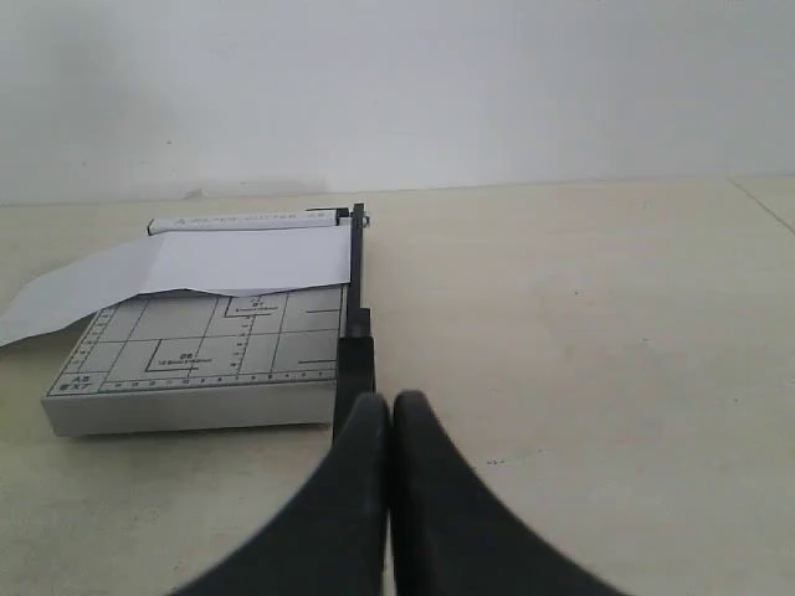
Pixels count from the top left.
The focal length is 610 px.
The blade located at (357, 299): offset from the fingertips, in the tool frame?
Left by 0.8 inches, down by 3.9 inches and forward by 12.1 inches.
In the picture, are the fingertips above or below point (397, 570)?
Above.
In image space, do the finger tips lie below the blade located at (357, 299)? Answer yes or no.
Yes.
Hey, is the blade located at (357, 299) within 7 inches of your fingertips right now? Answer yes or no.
No.
